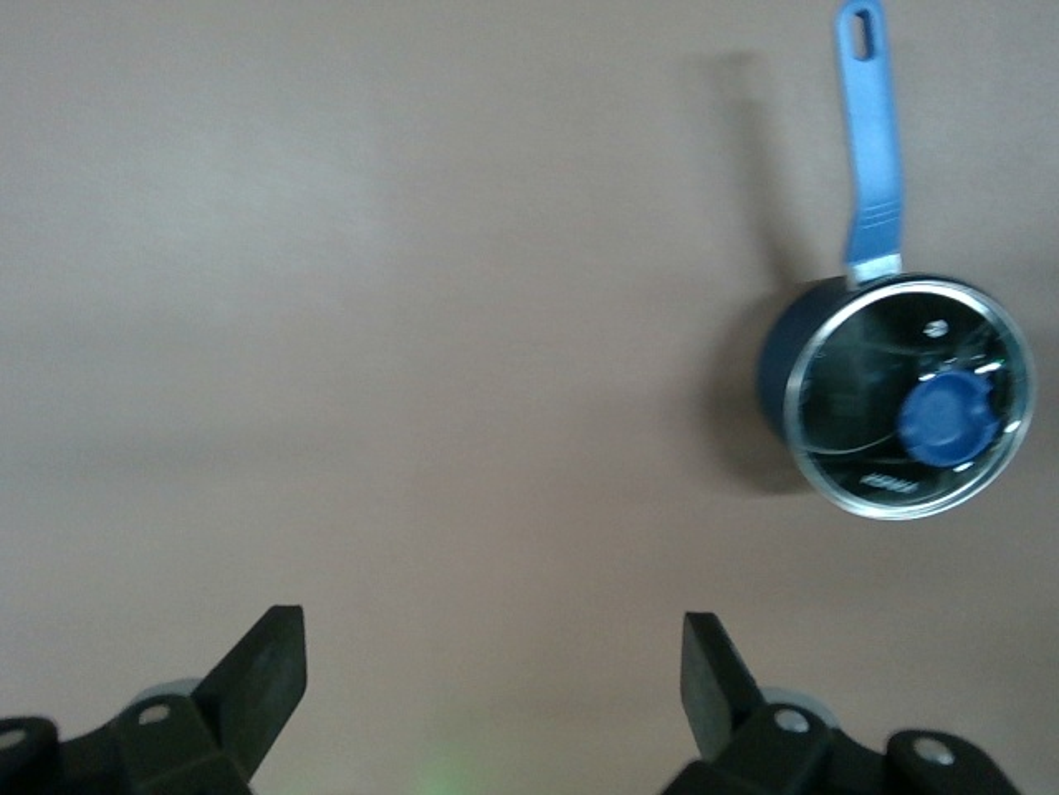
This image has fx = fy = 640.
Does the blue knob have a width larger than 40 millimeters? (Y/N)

Y

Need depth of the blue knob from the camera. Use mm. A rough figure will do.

410

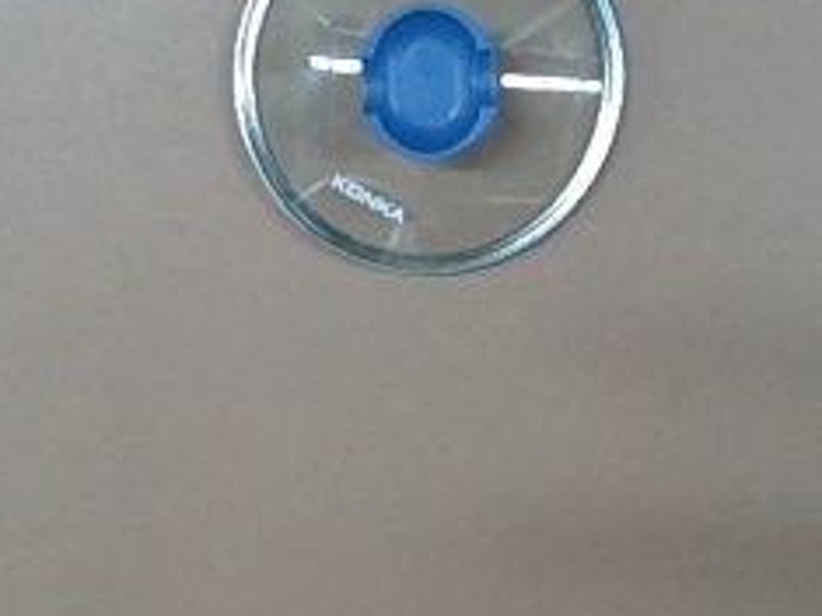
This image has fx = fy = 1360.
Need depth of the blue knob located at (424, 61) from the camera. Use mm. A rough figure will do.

553

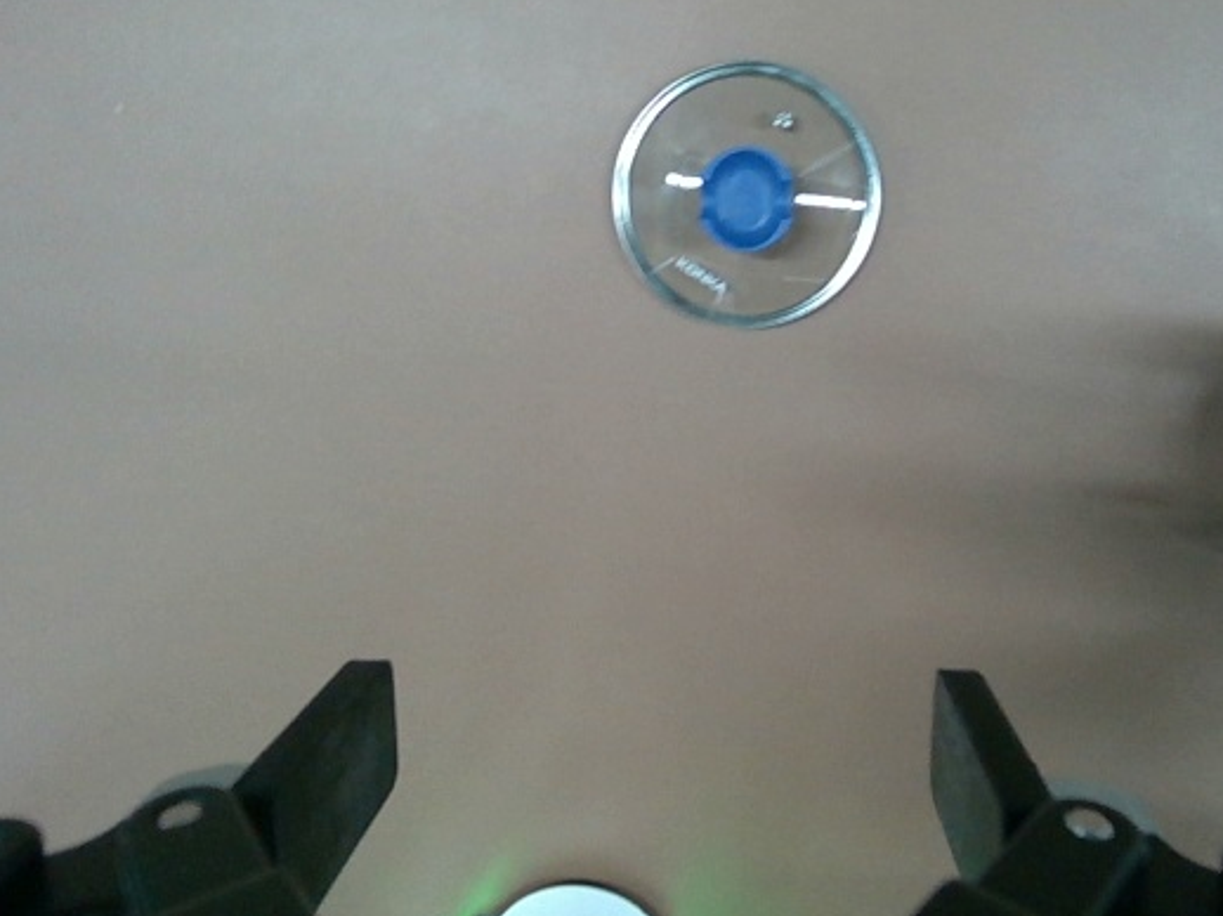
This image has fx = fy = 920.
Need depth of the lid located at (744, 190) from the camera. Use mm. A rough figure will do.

547

